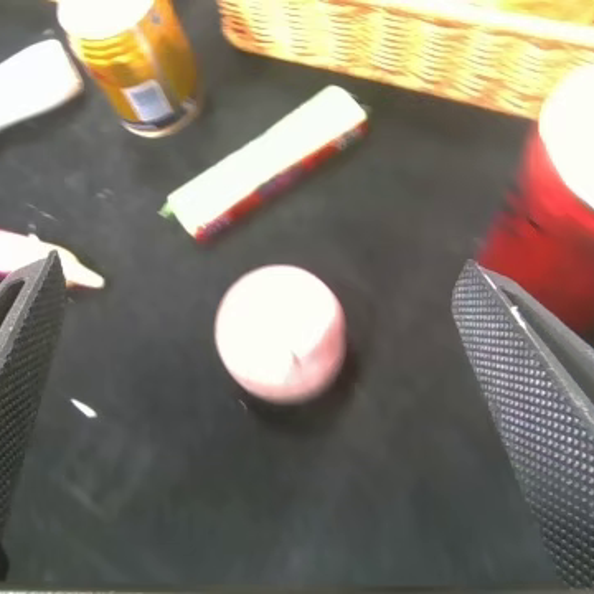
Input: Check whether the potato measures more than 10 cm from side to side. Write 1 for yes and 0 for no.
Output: 0
